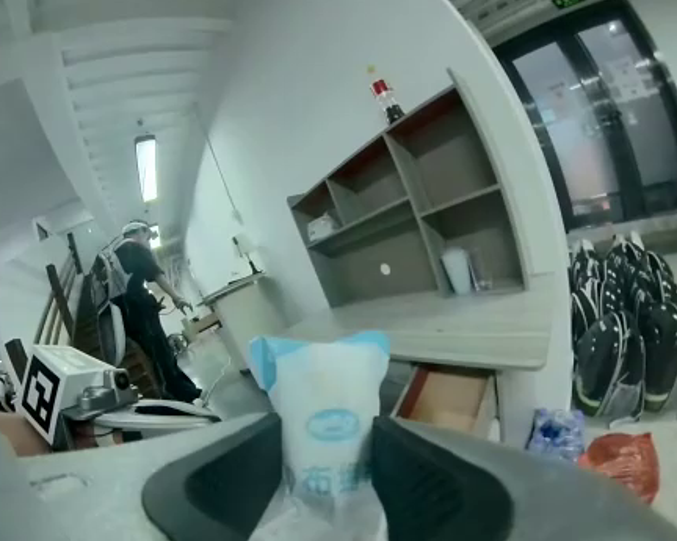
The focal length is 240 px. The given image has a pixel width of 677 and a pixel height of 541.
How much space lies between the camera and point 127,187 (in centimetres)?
244.2

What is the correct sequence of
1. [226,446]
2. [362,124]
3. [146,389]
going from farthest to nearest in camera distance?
[146,389]
[362,124]
[226,446]

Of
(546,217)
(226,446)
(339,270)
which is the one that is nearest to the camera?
(226,446)

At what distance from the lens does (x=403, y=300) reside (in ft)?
2.914

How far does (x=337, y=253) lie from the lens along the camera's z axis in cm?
123.4

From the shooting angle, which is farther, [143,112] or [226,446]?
[143,112]

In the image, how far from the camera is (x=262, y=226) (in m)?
1.713

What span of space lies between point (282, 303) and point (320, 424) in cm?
186.3

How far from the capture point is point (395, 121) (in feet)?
2.151

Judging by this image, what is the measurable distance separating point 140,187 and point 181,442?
326.1 cm

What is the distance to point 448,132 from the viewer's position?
66.6cm

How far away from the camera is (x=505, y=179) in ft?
1.703

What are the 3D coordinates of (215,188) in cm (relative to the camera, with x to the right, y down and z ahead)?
(-123.3, -84.8, 220.4)

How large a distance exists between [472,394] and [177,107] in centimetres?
304.9

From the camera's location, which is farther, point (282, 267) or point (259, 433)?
point (282, 267)

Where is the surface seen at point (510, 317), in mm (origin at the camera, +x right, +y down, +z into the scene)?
(378, 95, 452)

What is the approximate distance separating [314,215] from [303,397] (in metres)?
1.183

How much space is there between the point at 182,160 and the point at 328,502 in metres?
3.664

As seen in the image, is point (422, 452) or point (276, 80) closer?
point (422, 452)

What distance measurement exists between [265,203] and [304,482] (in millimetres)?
1671

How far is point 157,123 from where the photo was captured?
1.888 m

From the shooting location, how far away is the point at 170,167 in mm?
2603

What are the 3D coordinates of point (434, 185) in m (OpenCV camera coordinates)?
(0.324, -0.290, 0.762)
